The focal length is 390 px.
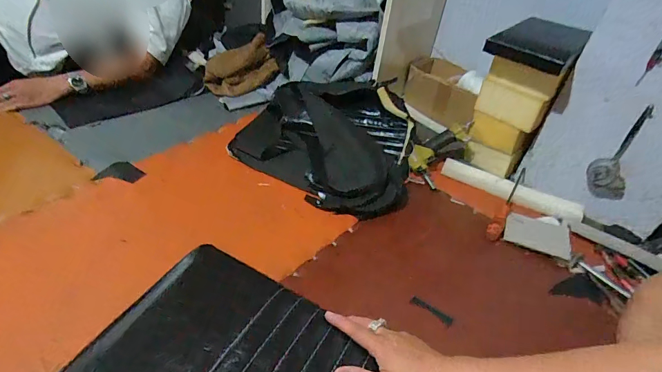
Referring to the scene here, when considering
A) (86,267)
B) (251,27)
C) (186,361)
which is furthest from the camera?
(251,27)

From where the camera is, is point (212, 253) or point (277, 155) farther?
point (277, 155)

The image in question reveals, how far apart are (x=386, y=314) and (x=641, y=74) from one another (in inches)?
30.16

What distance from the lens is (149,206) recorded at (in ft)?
2.738

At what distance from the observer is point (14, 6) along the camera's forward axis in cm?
107.3

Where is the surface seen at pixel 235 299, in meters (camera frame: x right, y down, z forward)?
(-0.135, 0.160, 0.544)

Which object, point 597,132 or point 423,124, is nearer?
point 597,132

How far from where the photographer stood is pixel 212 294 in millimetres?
547

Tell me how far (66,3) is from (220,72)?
0.470m

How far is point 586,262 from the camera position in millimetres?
843

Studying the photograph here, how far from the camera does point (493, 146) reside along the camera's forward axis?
3.365 feet

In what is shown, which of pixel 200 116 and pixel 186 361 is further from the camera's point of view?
pixel 200 116

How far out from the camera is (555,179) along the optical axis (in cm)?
99.7

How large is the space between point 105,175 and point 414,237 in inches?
28.60

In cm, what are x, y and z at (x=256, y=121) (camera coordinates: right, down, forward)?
(-20.6, -17.8, 106.4)

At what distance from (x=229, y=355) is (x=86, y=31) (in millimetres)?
1165

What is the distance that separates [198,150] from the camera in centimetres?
98.0

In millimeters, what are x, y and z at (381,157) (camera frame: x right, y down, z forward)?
(134, -74, 1021)

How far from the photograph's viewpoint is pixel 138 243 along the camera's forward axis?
0.763 m

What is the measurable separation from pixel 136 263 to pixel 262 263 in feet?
0.787

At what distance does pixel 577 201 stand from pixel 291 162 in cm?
73.1

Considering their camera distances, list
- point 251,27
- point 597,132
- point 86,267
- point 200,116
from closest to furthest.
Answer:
1. point 86,267
2. point 597,132
3. point 200,116
4. point 251,27

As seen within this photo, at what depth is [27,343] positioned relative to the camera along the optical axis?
60.7cm
